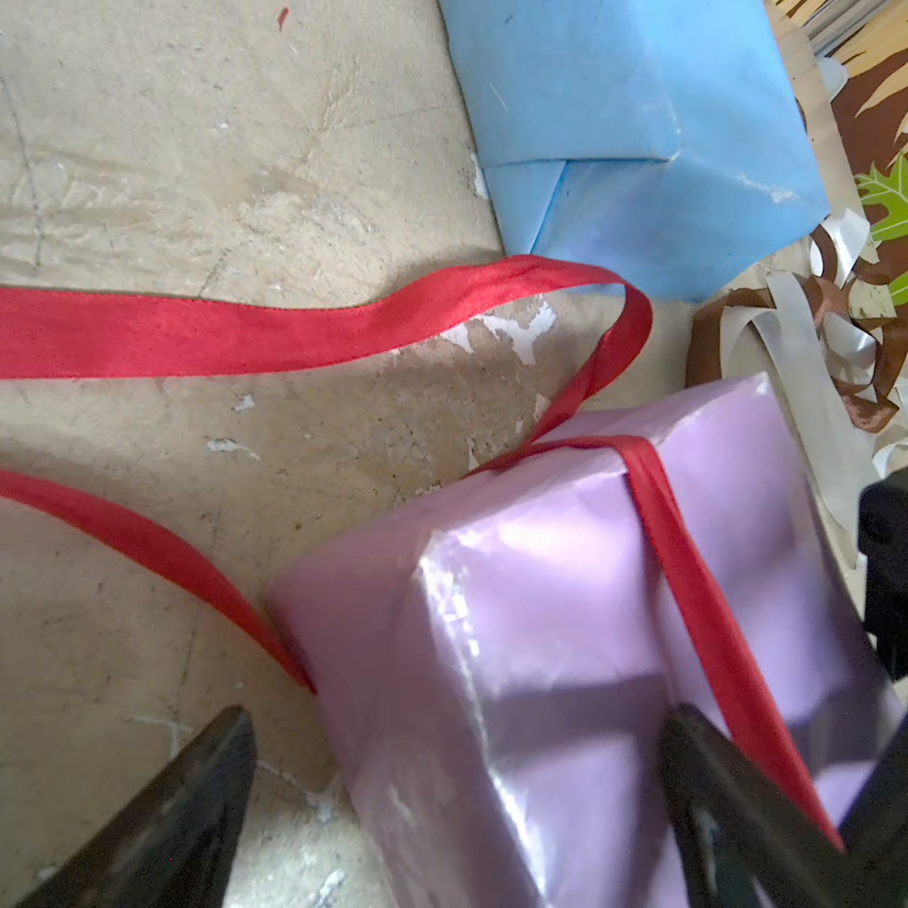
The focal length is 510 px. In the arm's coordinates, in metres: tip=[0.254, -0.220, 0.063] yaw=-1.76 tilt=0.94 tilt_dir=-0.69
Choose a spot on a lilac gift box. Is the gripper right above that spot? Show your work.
Lilac gift box: pixel (567, 629)
Going straight down, the gripper lands at: (464, 737)
Offset right in the image: about 0.009 m
Offset up in the image: about 0.018 m
Image right, in the arm's axes = (cos(yaw), sin(yaw)) = (cos(-1.76), sin(-1.76)) = (-0.188, -0.982)
Image up, in the arm's axes = (-sin(yaw), cos(yaw)) = (0.982, -0.188)
Move = offset right * image right + offset up * image up = 0.009 * (-0.188, -0.982) + 0.018 * (0.982, -0.188) = (0.016, -0.012) m
New position = tip + move = (0.254, -0.220) + (0.016, -0.012) = (0.270, -0.232) m
Distance to move = sqrt(0.016^2 + (-0.012)^2) = 0.02000 m
Lined up (within 0.02 m)? 0.02000 >= 0.02, so no
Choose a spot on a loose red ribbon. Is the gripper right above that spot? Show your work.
Loose red ribbon: pixel (135, 330)
Going straight down, the gripper lands at: (464, 737)
Offset right in the image: about -0.065 m
Offset up in the image: about 0.084 m
Image right, in the arm's axes = (cos(yaw), sin(yaw)) = (cos(-1.76), sin(-1.76)) = (-0.188, -0.982)
Image up, in the arm's axes = (-sin(yaw), cos(yaw)) = (0.982, -0.188)
Move = offset right * image right + offset up * image up = -0.065 * (-0.188, -0.982) + 0.084 * (0.982, -0.188) = (0.095, 0.048) m
New position = tip + move = (0.254, -0.220) + (0.095, 0.048) = (0.349, -0.172) m
Distance to move = sqrt(0.095^2 + 0.048^2) = 0.106 m
Lined up (within 0.02 m)? 0.106 >= 0.02, so no
